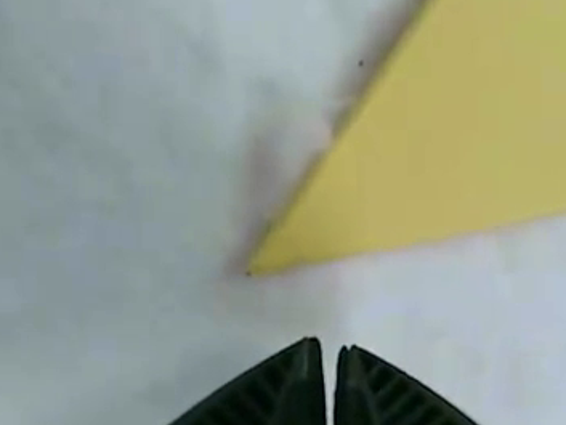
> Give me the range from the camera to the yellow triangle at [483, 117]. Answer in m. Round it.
0.14 m
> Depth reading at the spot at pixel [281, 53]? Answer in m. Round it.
0.14 m
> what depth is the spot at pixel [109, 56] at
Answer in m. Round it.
0.14 m
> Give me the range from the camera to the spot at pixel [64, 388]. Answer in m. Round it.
0.15 m
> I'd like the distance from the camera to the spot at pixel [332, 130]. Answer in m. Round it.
0.14 m
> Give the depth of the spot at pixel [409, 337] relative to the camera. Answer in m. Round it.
0.15 m
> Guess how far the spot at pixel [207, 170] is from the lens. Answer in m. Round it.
0.14 m
